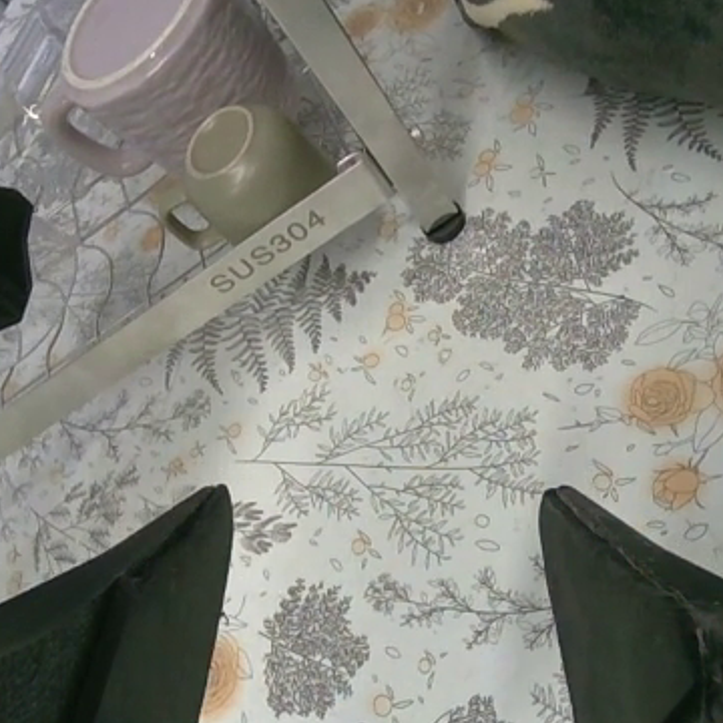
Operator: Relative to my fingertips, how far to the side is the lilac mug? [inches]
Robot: 4.0 inches to the left
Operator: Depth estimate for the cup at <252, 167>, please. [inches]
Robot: around 13.8 inches
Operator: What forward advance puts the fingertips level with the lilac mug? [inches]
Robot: around 10.6 inches
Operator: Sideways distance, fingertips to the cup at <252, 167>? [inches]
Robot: 2.4 inches to the left
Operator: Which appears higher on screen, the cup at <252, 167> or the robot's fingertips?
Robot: the cup at <252, 167>
